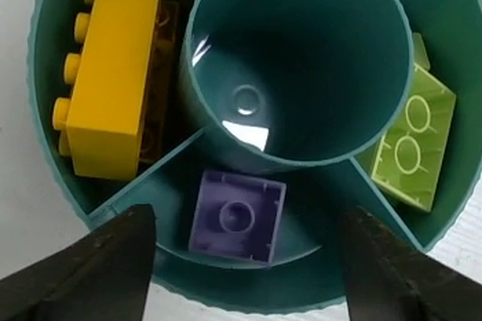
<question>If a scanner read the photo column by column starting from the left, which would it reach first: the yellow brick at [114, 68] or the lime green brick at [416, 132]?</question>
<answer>The yellow brick</answer>
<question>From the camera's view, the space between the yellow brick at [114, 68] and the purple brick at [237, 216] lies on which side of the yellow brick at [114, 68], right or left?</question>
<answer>Right</answer>
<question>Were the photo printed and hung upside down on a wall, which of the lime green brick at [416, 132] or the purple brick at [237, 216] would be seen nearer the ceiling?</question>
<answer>The purple brick</answer>
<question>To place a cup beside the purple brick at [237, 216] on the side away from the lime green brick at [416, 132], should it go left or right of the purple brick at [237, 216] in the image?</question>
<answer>Left</answer>
